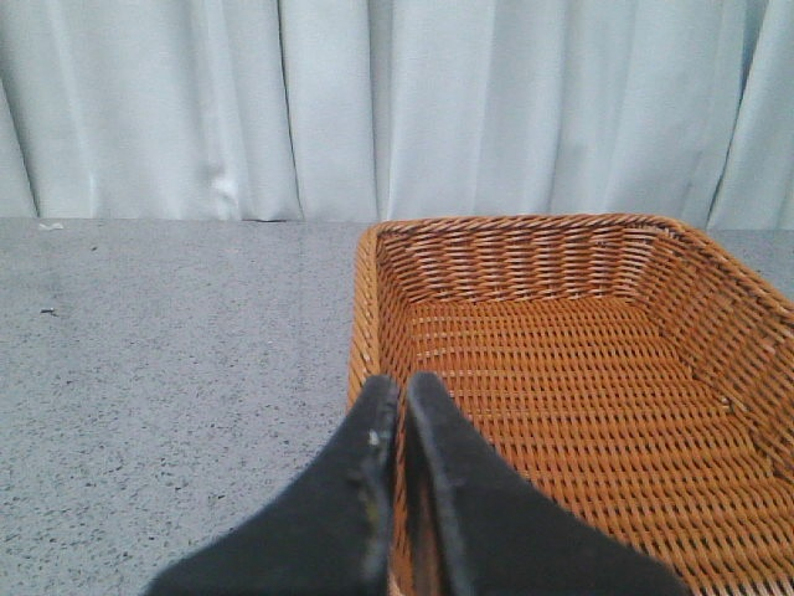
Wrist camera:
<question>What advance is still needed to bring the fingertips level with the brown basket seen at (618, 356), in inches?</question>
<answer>around 10.0 in</answer>
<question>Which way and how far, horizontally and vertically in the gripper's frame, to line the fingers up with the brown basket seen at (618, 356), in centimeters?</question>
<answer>right: 14.6 cm / down: 11.7 cm</answer>
